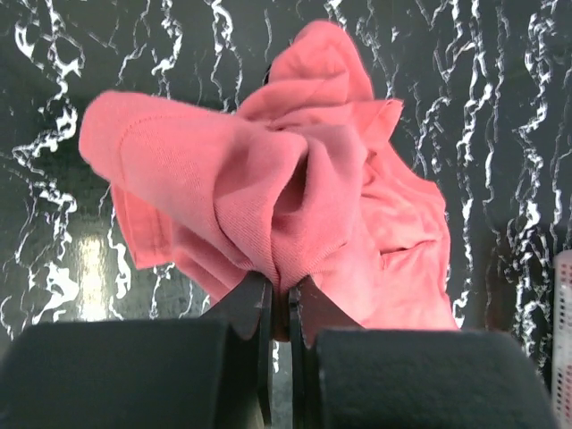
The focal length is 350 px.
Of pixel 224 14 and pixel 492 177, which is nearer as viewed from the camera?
pixel 224 14

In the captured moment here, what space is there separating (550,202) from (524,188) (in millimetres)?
61

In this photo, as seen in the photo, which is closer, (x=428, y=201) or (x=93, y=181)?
(x=93, y=181)

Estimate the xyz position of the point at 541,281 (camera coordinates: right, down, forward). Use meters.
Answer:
(0.385, 0.096, 0.523)

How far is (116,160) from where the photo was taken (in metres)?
0.155

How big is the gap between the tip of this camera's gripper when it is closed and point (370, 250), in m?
0.247

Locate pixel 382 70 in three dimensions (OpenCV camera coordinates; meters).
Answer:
(0.113, -0.176, 0.414)

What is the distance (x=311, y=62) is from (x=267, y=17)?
0.072 meters

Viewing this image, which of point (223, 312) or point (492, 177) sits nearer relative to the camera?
point (223, 312)

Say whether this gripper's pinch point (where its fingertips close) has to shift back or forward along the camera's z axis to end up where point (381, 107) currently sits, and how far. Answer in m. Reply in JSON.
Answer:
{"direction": "forward", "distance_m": 0.202}

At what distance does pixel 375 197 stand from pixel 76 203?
0.306 m

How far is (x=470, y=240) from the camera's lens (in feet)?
1.553

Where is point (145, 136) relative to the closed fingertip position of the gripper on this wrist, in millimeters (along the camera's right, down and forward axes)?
(-60, -55, 2)

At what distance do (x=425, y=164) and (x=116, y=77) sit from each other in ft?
1.191

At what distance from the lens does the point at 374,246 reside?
1.268 feet

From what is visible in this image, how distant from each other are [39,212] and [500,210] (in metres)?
0.553

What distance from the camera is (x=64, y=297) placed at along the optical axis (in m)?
0.322

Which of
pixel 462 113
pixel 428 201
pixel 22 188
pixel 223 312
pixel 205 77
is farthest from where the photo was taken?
pixel 462 113

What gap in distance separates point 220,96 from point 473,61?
0.341m

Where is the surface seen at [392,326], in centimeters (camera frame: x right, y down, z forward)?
(12.4, 12.8, 40.7)

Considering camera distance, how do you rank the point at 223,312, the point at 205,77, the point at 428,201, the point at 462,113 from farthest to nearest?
the point at 462,113
the point at 428,201
the point at 205,77
the point at 223,312

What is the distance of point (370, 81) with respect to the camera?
1.345 ft

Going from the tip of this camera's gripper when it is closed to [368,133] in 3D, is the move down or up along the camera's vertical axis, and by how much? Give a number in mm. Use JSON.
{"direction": "up", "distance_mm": 105}

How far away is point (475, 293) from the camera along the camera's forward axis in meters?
0.483

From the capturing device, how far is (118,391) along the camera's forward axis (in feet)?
0.103

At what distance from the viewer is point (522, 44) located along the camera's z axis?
0.483 meters

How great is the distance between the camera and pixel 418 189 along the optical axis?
1.392ft
